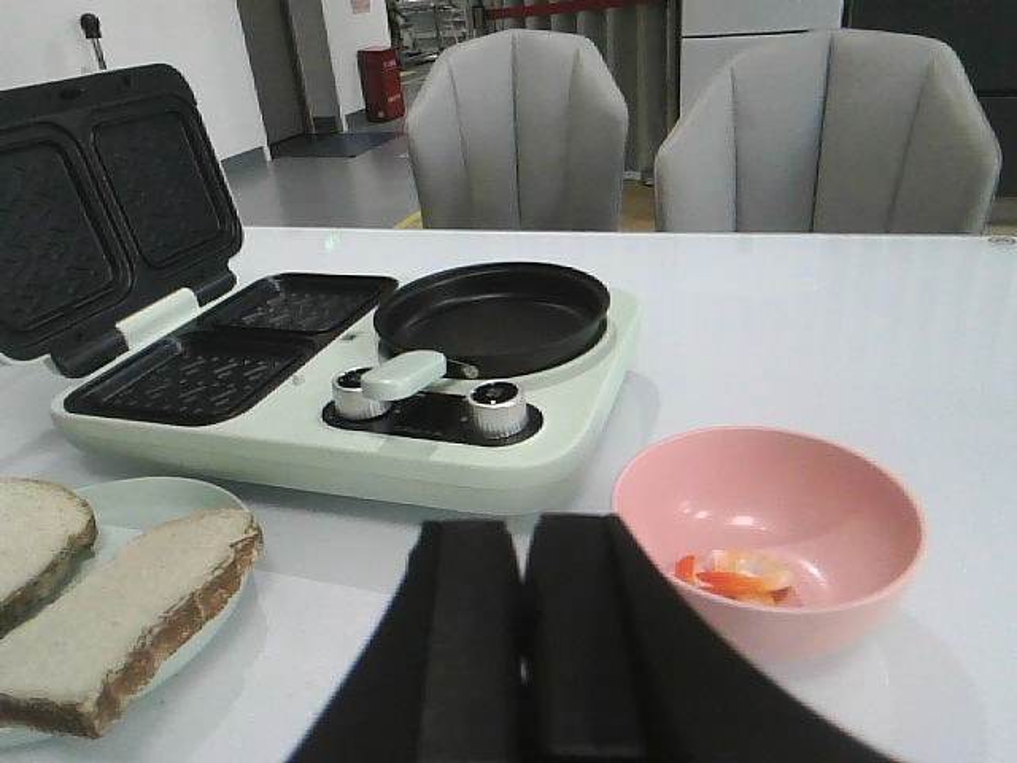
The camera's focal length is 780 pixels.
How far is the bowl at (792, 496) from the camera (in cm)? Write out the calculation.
True size ≈ 12.8 cm
Edge pixels: (685, 434), (876, 625)
Size in the image = √((876 - 685)² + (625 - 434)²) = 270 px
Distance from the camera = focal length · true size / size in the image = 780 · 12.8 / 270 = 37.0 cm
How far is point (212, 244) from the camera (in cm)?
67.0
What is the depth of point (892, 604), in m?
0.308
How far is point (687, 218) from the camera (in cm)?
124.6
